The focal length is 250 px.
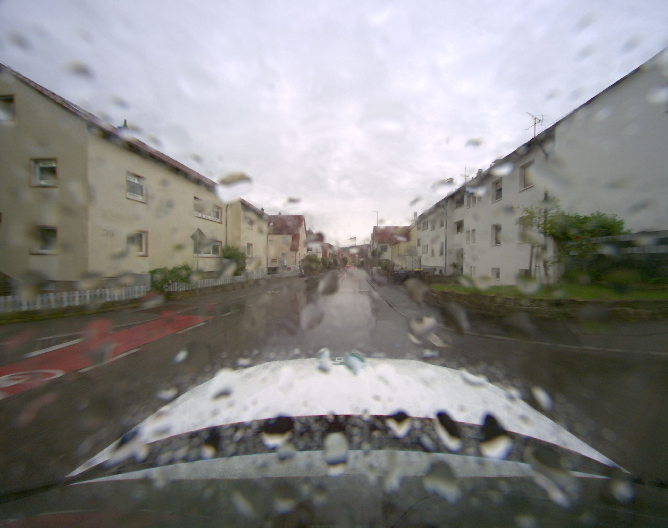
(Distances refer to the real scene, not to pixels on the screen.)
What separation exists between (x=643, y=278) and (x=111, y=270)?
65.1 feet

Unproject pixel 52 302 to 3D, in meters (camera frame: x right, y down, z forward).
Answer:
(-8.91, 1.23, 7.77)

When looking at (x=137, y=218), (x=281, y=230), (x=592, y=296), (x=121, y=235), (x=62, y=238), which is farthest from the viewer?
(x=281, y=230)

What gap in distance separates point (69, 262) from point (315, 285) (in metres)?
34.6

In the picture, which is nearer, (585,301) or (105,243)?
(585,301)

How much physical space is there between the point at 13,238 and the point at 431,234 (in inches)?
1128

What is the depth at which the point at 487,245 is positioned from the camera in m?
16.3

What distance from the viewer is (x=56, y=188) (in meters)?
10.6

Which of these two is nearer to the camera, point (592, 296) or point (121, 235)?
point (592, 296)

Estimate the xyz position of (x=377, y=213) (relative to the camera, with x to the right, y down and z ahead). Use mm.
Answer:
(4755, -5962, 30565)

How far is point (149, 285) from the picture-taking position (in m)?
8.99

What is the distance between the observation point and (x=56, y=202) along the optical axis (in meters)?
10.6

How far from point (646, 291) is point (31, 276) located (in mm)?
21447

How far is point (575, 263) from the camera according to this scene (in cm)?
901

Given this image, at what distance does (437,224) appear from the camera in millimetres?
24586

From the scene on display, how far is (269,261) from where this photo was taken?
30.0 metres

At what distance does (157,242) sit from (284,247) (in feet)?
94.0

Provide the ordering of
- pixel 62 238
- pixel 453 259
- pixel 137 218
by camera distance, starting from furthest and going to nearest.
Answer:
pixel 453 259 > pixel 137 218 > pixel 62 238

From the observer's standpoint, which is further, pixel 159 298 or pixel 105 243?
pixel 105 243

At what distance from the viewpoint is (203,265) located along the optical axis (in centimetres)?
1847

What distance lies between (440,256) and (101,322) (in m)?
23.6

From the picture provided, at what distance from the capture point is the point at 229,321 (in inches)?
875

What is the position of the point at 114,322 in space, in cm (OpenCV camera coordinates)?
(-569, 150, 633)
